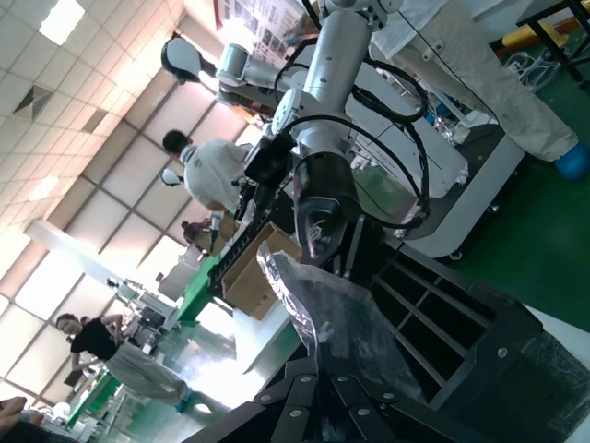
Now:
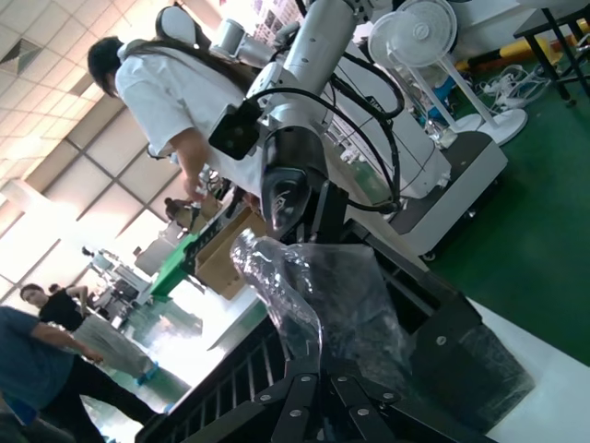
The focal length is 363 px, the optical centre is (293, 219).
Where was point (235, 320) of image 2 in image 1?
[268, 341]
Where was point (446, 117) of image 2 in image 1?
[455, 113]
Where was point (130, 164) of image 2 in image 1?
[145, 193]
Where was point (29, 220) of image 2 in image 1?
[54, 257]
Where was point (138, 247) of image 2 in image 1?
[160, 274]
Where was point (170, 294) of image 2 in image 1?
[197, 318]
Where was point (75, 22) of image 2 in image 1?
[81, 64]
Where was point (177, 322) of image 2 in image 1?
[206, 345]
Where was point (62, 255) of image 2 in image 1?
[88, 288]
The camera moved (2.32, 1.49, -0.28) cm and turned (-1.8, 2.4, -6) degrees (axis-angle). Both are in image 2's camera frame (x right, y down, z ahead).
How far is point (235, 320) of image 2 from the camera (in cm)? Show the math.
In image 1: (268, 341)
Lens distortion: small
With the camera's turn undone = (268, 341) rotated by (1.8, -2.4, 6) degrees = (241, 325)
Parallax in x = 241 − 235 = 6 px, too small to triangulate
Depth ≈ 116.0 cm
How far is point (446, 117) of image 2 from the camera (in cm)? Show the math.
In image 1: (455, 113)
Lens distortion: small
With the camera's turn undone = (455, 113) rotated by (1.8, -2.4, 6) degrees = (449, 119)
Parallax in x = 449 − 446 = 3 px, too small to triangulate
Depth ≈ 236.0 cm
